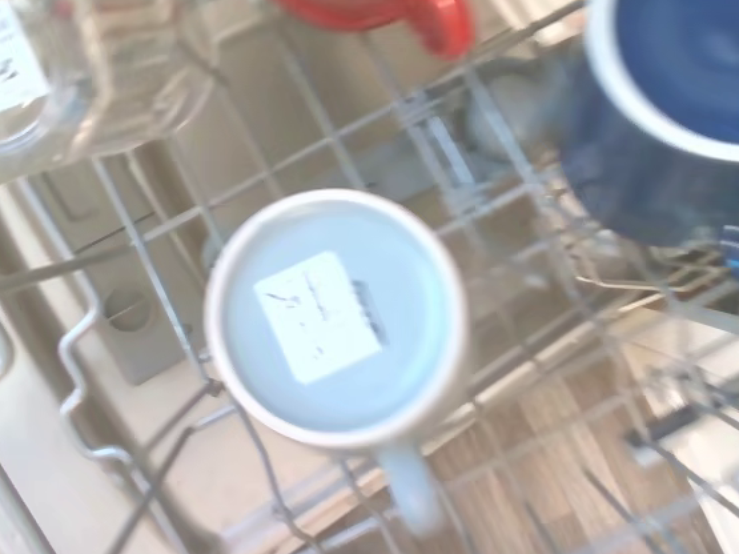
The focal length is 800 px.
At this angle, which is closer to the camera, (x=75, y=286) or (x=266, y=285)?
(x=266, y=285)

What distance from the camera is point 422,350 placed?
23.5cm

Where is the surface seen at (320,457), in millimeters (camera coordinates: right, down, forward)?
(-37, 135, 592)

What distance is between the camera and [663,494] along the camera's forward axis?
1.048 meters

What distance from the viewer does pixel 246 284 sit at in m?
0.243

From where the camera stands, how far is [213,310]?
238 mm

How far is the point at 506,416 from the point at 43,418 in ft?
2.015

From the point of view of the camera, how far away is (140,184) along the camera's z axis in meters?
0.578

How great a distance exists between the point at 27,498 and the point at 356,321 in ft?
1.315

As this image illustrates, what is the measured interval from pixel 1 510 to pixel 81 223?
201 mm

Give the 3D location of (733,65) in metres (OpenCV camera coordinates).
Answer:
(0.111, -0.065, 0.250)

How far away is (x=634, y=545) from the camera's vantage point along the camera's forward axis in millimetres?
1054

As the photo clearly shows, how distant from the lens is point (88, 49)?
229mm

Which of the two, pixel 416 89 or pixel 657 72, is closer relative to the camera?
pixel 657 72

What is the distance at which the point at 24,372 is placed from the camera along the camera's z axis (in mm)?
535

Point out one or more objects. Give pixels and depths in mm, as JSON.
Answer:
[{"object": "mug", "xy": [334, 320], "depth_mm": 240}]

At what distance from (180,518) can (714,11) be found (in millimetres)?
481

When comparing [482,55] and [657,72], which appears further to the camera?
[482,55]
